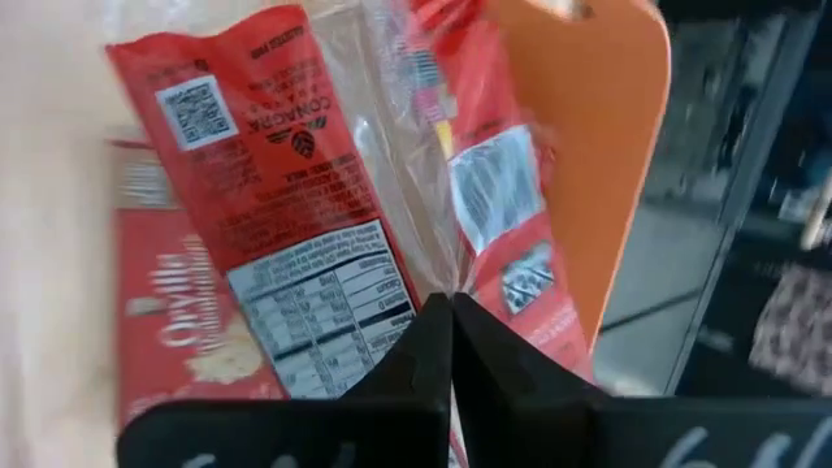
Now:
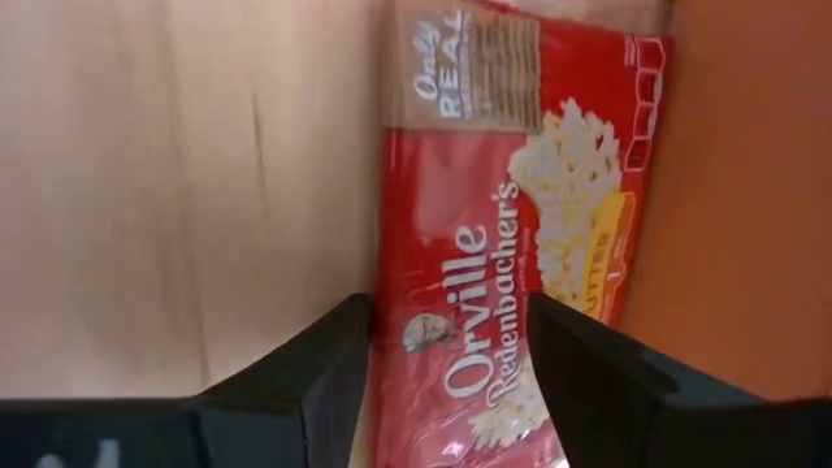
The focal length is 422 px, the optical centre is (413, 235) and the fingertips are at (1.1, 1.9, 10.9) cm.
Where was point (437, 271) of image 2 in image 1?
[146, 275]
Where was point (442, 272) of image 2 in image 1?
[150, 276]
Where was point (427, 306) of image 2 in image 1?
[139, 294]
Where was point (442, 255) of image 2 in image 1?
[148, 268]
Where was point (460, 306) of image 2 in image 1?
[167, 294]
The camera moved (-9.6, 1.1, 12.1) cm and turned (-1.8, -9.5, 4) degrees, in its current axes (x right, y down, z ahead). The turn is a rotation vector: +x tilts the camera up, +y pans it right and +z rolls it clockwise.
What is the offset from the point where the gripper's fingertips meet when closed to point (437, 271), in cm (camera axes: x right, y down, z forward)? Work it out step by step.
Match in image 1: (146, 275)
Lens distortion: small
Corrected for the turn = (146, 275) rotated by (1.8, 9.5, -4) degrees = (239, 274)
Disparity in x = 239 - 437 = -198 px
Pixels from centre = 239 - 413 = -174 px
Depth = (focal length × move right - pixels from centre × move ahead) / disparity = (422 × (-9.6) - (-174) × 12.1) / (-198) = (-4051.2 - (-2105.4)) / (-198) = -1945.8 / (-198) = 9.8 cm
Right of the camera = (x - centre x) × depth / focal length = (437 - 413) × 9.8 / 422 = 0.6 cm
Down from the camera = (y - centre y) × depth / focal length = (271 - 235) × 9.8 / 422 = 0.8 cm
Offset = (right, down, depth) - fingertips = (0.6, 0.8, 9.8) - (1.1, 1.9, 10.9) = (-0.5, -1.1, -1.1) cm
Between the fingers? maybe
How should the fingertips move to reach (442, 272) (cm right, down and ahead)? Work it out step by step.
Match in image 1: (150, 276)
Lens distortion: small
Corrected for the turn = (150, 276) rotated by (1.8, 9.5, -4) degrees = (242, 274)
Disparity in x = 242 - 442 = -200 px
Pixels from centre = 242 - 413 = -171 px
Depth = (focal length × move right - pixels from centre × move ahead) / disparity = (422 × (-9.6) - (-171) × 12.1) / (-200) = (-4051.2 - (-2069.1)) / (-200) = -1982.1 / (-200) = 9.9 cm
Right of the camera = (x - centre x) × depth / focal length = (442 - 413) × 9.9 / 422 = 0.7 cm
Down from the camera = (y - centre y) × depth / focal length = (272 - 235) × 9.9 / 422 = 0.9 cm
Offset = (right, down, depth) - fingertips = (0.7, 0.9, 9.9) - (1.1, 1.9, 10.9) = (-0.4, -1.0, -1.0) cm
Between the fingers? maybe
